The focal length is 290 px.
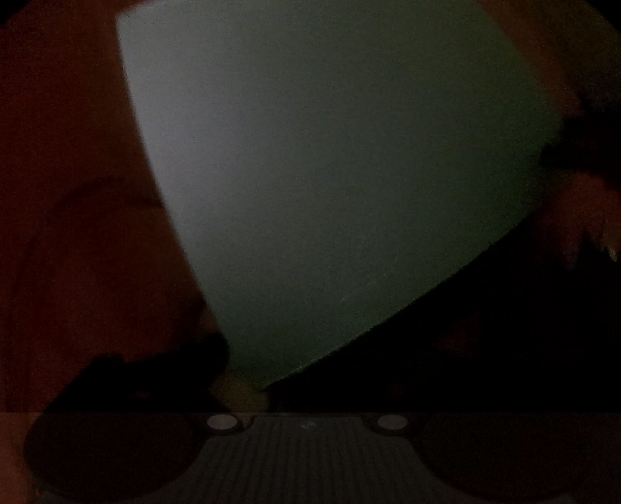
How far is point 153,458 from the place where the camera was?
0.040 m

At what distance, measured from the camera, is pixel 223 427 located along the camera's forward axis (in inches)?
2.11

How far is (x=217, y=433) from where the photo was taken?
0.052 metres

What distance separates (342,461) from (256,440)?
0.061 ft

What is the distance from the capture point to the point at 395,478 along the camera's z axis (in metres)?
0.040

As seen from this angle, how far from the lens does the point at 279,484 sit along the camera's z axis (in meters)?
0.039

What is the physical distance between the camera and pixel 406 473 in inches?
1.61

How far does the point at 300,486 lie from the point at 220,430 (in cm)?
2.3

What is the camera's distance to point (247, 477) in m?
0.040

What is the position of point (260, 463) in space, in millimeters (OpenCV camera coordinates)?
(-10, 38, 44)

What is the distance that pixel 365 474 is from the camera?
0.042 meters

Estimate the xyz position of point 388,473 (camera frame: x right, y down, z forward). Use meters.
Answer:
(0.014, 0.039, 0.041)

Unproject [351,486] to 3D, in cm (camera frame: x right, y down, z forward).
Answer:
(0.6, 3.9, 3.9)

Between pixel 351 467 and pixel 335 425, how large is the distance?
0.045ft

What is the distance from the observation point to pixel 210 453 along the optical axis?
0.149 ft
